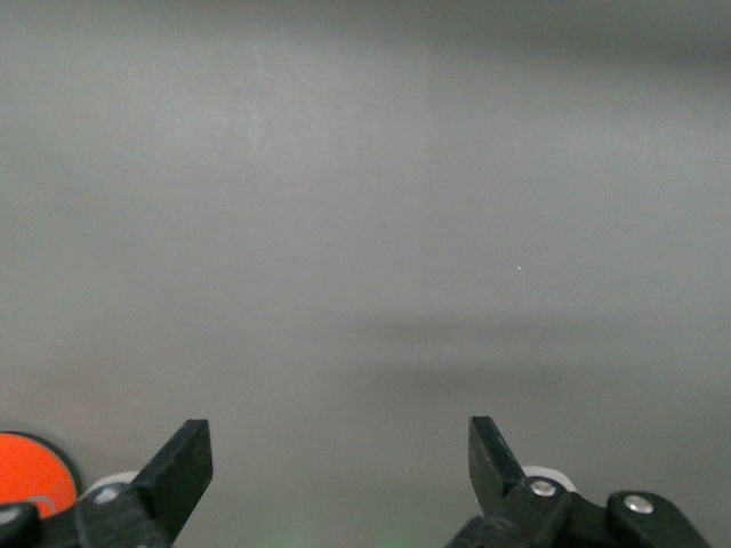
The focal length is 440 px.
Q: Let me know the depth of the spot at pixel 112,23. A rough figure will do. Spell it out.
A: Five hundred nineteen millimetres
Q: How far does the camera sit from the spot at pixel 570,146? A rough figure will do. Spell it out.
A: Five hundred sixty-nine millimetres
Q: Report the depth value at the spot at pixel 505,371. A rough figure will do. Spell it out.
A: Six hundred sixteen millimetres
